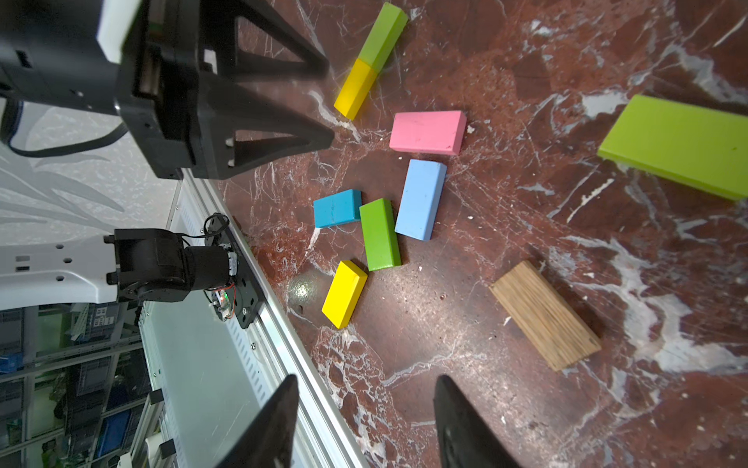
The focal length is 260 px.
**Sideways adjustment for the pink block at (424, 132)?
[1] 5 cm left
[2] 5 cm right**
[2] 5 cm right

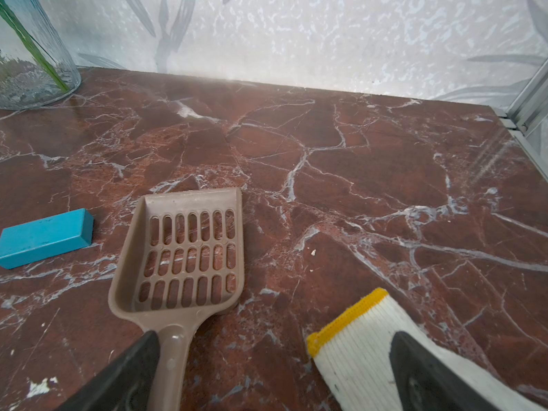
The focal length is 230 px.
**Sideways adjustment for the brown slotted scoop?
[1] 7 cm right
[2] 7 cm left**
[2] 7 cm left

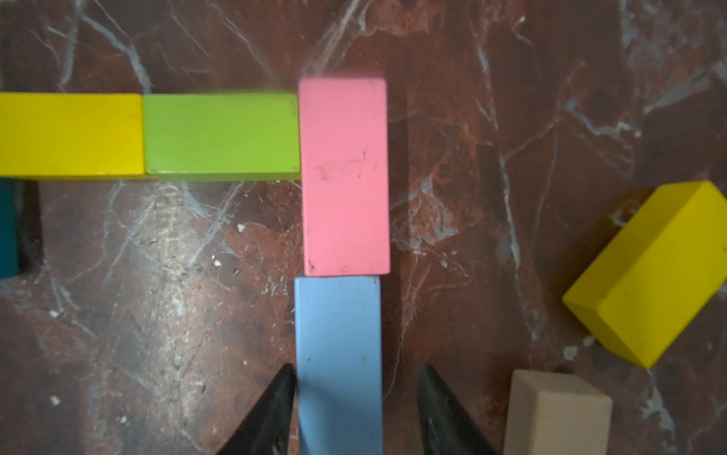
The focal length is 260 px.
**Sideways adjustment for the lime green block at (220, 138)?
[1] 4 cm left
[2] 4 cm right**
[1] 4 cm left

